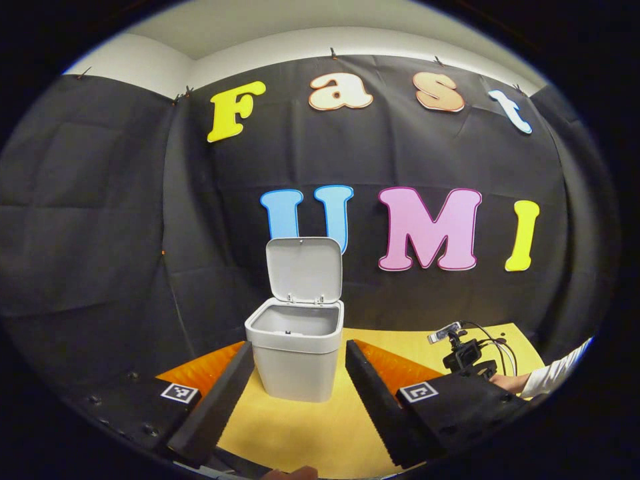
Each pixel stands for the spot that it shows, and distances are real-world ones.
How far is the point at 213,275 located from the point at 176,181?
511 millimetres

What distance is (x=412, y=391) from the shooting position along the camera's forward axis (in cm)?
6.4

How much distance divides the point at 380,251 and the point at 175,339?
953mm

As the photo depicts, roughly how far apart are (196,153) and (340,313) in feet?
3.01

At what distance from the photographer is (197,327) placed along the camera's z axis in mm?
790

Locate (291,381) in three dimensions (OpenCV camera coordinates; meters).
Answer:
(-0.060, 0.374, 0.394)

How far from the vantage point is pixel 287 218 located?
740 mm

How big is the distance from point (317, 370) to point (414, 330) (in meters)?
0.56

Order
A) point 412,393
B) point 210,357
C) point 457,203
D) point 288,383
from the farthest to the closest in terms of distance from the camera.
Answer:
point 457,203 → point 288,383 → point 210,357 → point 412,393

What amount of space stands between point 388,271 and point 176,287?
853 mm

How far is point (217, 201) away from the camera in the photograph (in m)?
0.79

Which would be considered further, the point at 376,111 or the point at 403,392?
the point at 376,111

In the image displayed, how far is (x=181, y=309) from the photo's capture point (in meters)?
0.74

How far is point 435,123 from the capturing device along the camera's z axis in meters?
0.57

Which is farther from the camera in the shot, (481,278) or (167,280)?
(167,280)

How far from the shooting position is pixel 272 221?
0.76 meters

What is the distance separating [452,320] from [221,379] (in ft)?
2.94

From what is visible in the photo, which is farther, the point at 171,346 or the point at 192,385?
the point at 171,346

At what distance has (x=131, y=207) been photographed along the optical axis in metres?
0.57

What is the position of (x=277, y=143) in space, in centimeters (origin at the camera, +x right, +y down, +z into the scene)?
(-15.0, -40.3, 70.0)

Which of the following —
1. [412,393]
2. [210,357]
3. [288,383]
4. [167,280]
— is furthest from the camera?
[167,280]

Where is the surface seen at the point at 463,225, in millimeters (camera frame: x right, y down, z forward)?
(484, -61, 603)

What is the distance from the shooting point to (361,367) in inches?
4.06
